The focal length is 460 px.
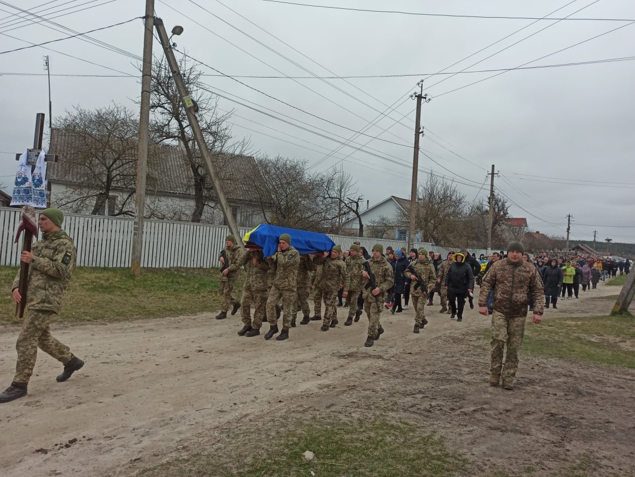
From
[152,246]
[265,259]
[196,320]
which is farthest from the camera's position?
[152,246]

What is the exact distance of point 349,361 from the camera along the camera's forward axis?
24.6 ft

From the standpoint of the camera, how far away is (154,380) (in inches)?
238

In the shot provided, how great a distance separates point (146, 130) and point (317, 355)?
9436 millimetres

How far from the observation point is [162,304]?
1249cm

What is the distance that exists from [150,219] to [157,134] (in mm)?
4219

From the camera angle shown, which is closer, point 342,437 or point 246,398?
point 342,437

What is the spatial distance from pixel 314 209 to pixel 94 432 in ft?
76.1

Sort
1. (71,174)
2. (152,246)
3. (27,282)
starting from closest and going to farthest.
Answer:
1. (27,282)
2. (152,246)
3. (71,174)

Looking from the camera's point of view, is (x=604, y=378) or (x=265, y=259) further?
(x=265, y=259)

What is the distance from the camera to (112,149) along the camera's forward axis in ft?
64.2

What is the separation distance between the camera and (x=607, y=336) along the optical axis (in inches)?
446

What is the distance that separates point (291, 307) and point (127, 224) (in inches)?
368

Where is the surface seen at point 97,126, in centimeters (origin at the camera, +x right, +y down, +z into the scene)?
(-949, -482, 1977)

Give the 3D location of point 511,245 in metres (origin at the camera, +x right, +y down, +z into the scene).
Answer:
(2.82, 0.10, 6.68)

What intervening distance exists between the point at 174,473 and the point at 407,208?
4297 centimetres

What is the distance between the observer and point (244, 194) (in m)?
28.5

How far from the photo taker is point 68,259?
5.40 meters

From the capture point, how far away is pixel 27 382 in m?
5.21

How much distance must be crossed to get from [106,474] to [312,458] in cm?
163

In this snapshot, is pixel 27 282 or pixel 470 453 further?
pixel 27 282

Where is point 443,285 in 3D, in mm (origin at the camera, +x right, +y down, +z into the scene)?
(4063, 1515, 14773)

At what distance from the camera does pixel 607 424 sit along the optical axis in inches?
202
